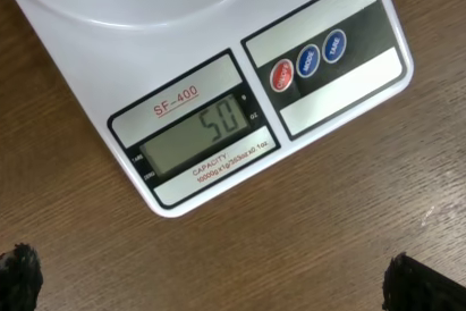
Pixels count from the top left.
Query: How far the fingers are from the scale located at (186, 64) (cm)?
Result: Approximately 10.4 centimetres
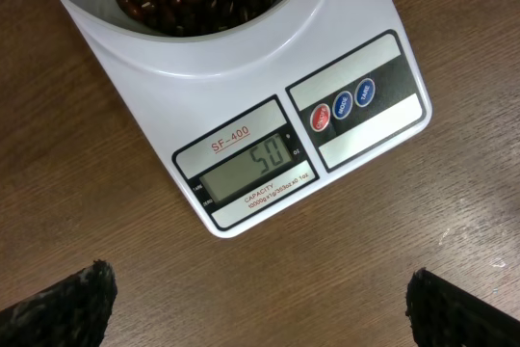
Query: How far the fingers are from the scale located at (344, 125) (cm)?
Result: Approximately 11.5 centimetres
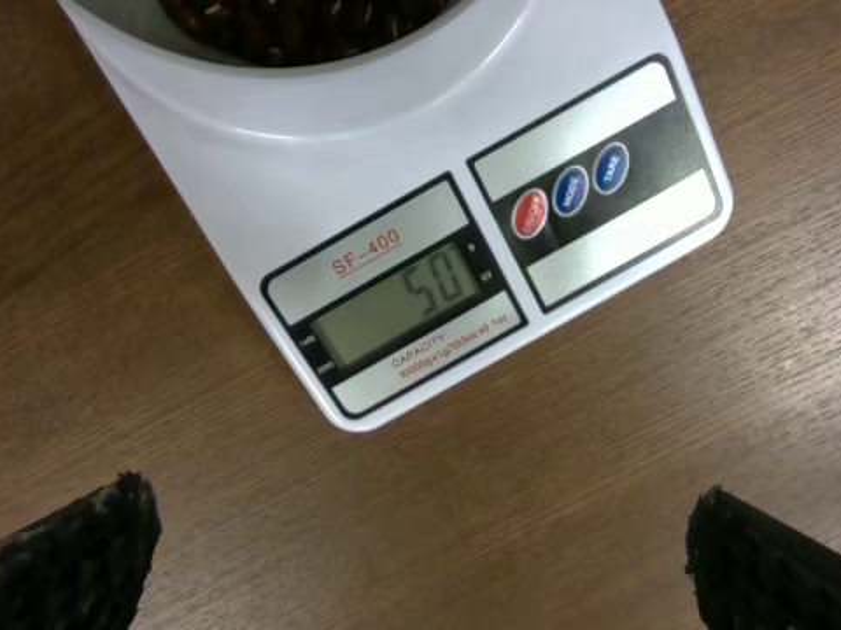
Query: How far the fingers are from the scale located at (610, 237) (cm)?
Result: Approximately 12.1 centimetres
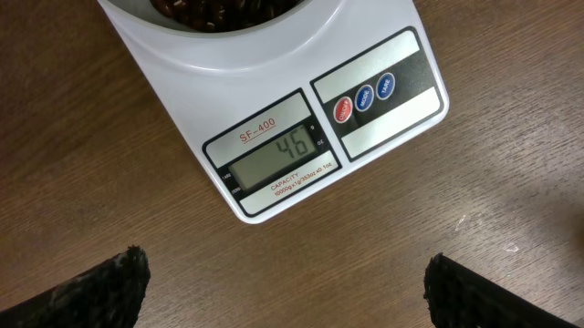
Query: How far the fingers are from the display located at (284, 155) (cm)?
Result: Approximately 9.4 centimetres
